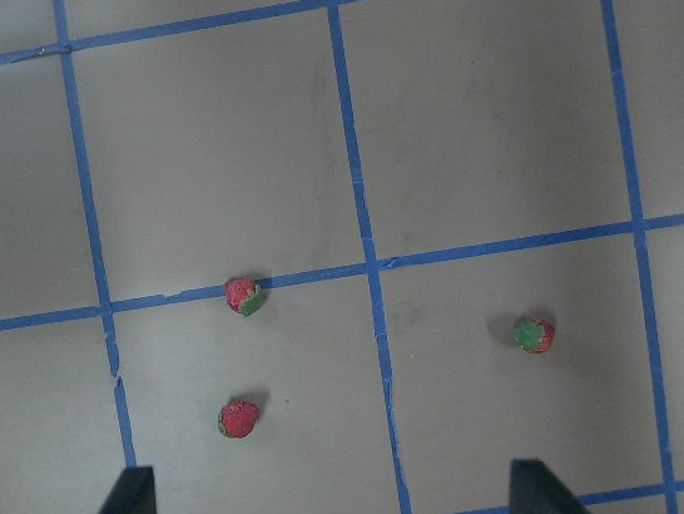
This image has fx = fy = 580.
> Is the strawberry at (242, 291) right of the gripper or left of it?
Easy: left.
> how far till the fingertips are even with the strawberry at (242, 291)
34.2 cm forward.
